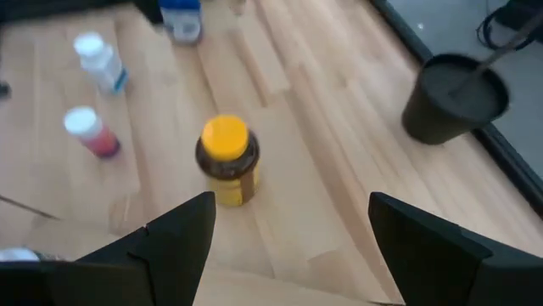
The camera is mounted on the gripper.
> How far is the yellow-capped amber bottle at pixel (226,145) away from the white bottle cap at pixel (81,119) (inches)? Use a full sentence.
A string stretched from the yellow-capped amber bottle at pixel (226,145) to the white bottle cap at pixel (81,119) would measure 8.3 in.
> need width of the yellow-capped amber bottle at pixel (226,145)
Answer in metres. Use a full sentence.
The width of the yellow-capped amber bottle at pixel (226,145) is 0.064 m.
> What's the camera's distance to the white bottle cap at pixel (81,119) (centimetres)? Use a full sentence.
In camera coordinates, the white bottle cap at pixel (81,119) has a depth of 34.4 cm.
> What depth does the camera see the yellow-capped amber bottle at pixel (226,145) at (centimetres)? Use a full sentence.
The depth of the yellow-capped amber bottle at pixel (226,145) is 27.2 cm.
